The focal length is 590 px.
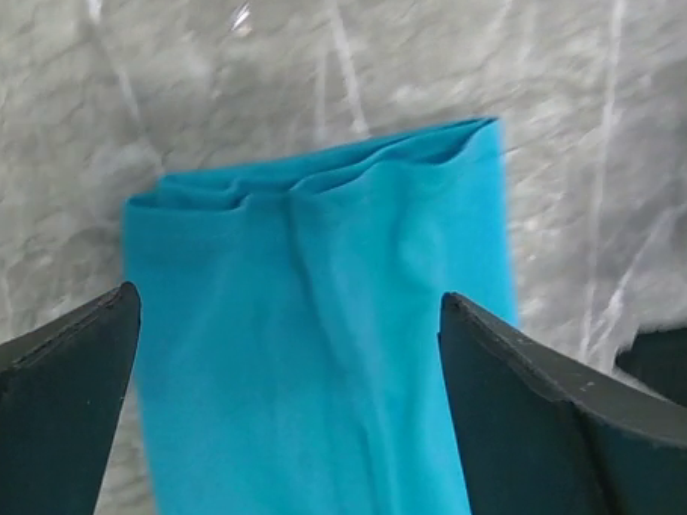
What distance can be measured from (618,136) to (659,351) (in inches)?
6.29

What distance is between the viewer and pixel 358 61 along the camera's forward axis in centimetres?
27.1

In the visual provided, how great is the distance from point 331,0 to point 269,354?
0.158m

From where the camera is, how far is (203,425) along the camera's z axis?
238mm

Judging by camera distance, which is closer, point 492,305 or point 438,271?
point 438,271

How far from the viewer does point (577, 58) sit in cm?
34.9

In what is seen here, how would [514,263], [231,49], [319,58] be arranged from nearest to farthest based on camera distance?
1. [231,49]
2. [319,58]
3. [514,263]

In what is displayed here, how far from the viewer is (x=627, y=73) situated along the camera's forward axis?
374 mm

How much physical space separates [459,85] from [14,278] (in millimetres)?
225

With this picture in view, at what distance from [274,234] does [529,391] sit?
0.537 ft

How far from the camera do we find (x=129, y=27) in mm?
216

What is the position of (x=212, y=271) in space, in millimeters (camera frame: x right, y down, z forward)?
(-50, 5, 225)

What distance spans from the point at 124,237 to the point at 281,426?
0.347ft

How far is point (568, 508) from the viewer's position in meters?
0.078

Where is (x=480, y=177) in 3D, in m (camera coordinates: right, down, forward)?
(0.068, -0.040, 0.296)

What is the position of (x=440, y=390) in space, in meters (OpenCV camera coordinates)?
(0.047, 0.065, 0.294)

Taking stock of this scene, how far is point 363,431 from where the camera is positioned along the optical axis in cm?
27.5

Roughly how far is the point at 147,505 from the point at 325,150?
168 mm

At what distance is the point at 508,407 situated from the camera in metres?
0.101

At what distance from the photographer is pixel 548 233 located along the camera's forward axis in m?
0.351

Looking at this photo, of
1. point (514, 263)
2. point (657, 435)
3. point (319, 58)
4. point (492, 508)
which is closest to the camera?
point (657, 435)

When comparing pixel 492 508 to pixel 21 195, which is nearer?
pixel 492 508

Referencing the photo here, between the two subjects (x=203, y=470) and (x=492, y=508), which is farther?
(x=203, y=470)
